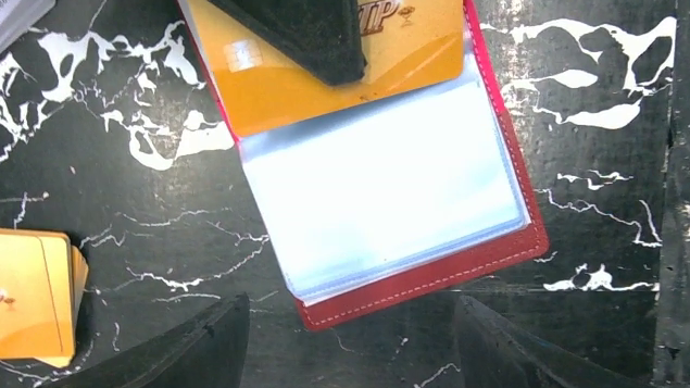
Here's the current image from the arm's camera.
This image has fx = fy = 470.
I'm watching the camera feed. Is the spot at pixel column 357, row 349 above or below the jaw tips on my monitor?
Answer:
below
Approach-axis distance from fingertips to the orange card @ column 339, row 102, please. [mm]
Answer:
about 62 millimeters
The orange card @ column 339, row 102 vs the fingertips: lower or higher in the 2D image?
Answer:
higher
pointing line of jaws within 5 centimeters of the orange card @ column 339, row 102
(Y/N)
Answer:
Y
